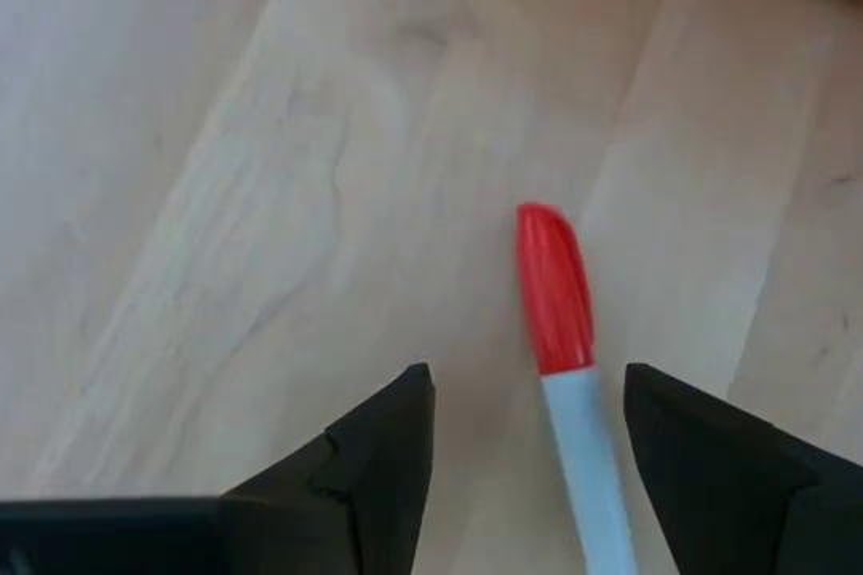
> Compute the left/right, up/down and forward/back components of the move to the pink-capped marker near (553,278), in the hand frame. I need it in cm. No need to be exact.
right by 1, then up by 2, then forward by 1
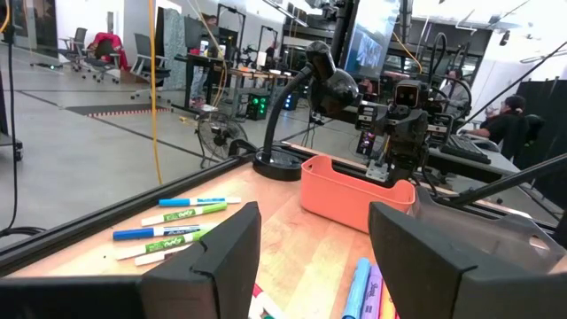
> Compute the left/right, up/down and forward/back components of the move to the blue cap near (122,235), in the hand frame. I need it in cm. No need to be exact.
left by 22, then down by 15, then forward by 21
